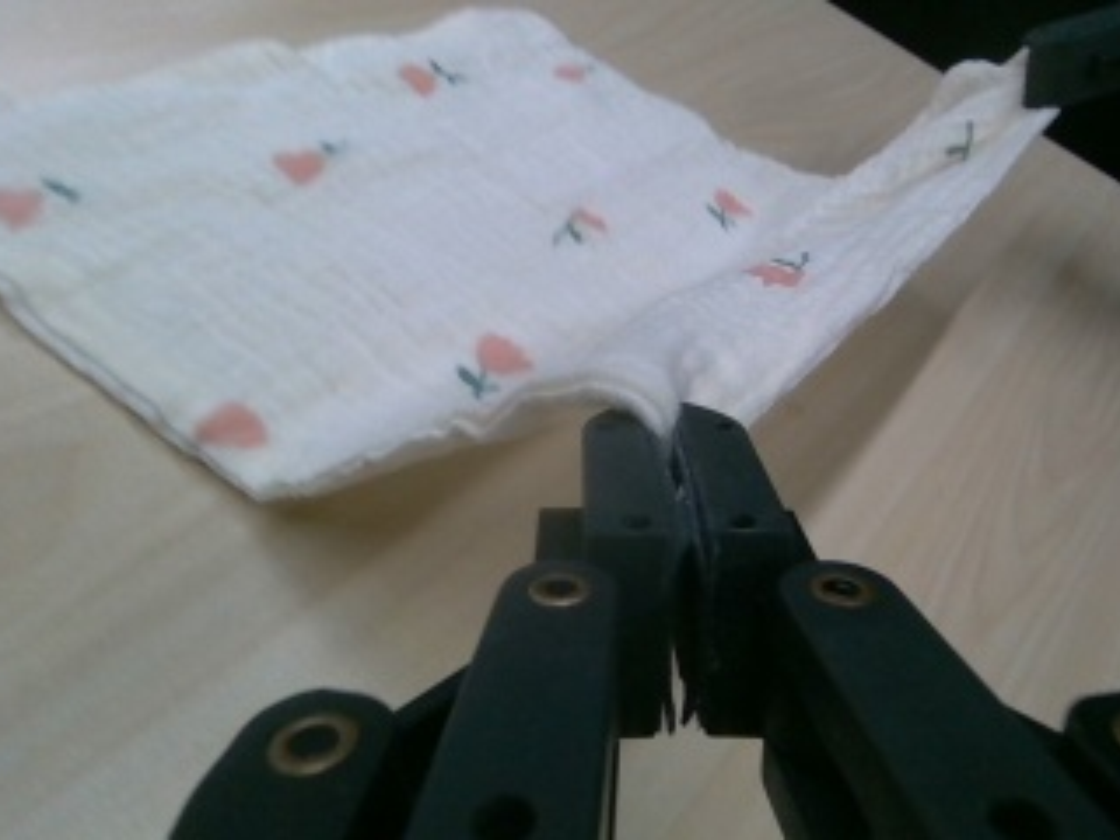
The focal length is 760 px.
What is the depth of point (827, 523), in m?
0.216
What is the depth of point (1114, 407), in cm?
30.7
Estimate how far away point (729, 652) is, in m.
0.076
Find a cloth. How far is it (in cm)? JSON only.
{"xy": [369, 243], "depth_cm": 23.5}
